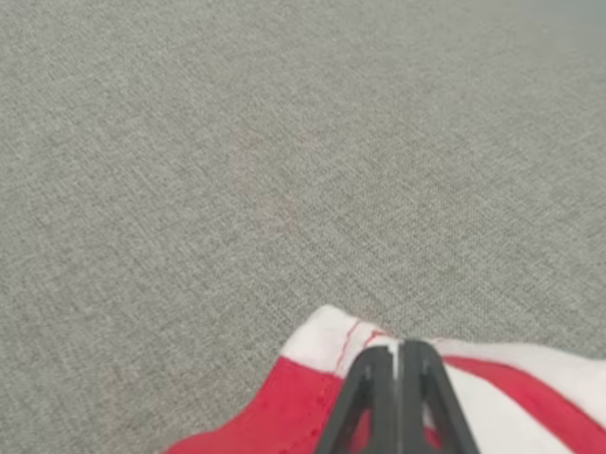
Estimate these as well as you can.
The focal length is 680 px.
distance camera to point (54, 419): 15 centimetres
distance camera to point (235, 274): 18 centimetres
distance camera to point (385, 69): 26 centimetres
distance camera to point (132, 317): 17 centimetres
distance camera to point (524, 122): 23 centimetres
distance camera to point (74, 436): 15 centimetres
